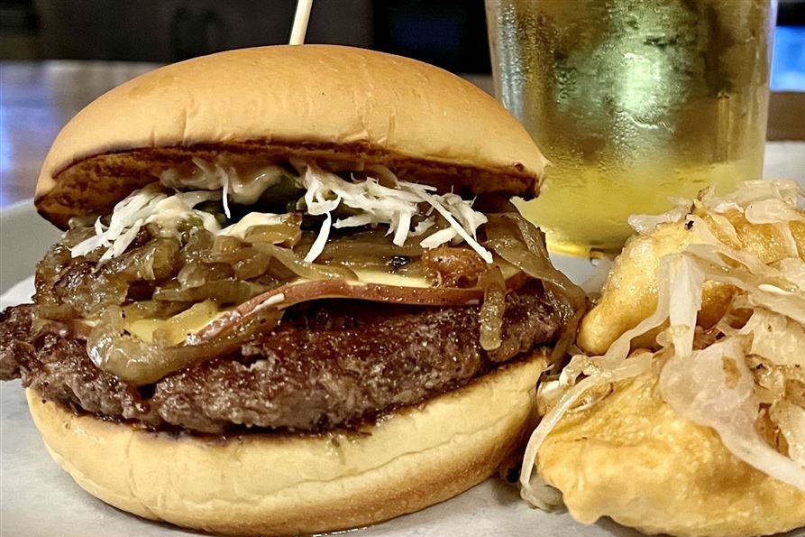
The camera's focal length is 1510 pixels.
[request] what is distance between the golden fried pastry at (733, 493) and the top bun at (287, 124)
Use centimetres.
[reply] Approximately 11.6 cm
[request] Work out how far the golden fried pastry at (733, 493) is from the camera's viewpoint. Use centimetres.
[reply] Approximately 29.6 cm
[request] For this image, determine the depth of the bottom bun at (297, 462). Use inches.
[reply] Approximately 12.0 in
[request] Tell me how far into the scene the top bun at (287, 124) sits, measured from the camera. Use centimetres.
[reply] Approximately 30.4 cm
